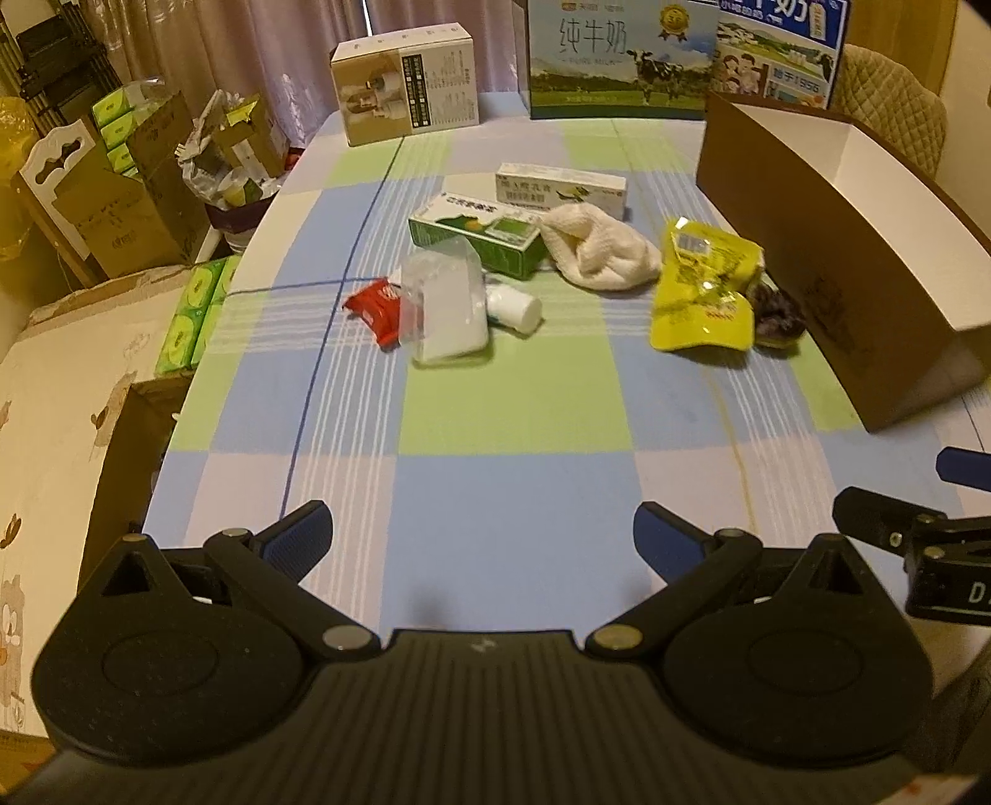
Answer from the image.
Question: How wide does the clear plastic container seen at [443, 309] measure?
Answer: 2.4 inches

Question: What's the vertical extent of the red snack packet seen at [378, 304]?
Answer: 0.8 inches

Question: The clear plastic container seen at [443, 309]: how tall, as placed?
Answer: 1.3 inches

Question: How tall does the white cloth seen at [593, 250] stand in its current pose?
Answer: 2.0 inches

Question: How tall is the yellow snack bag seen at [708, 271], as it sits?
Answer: 1.9 inches

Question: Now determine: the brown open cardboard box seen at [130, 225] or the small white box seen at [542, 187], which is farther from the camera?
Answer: The brown open cardboard box

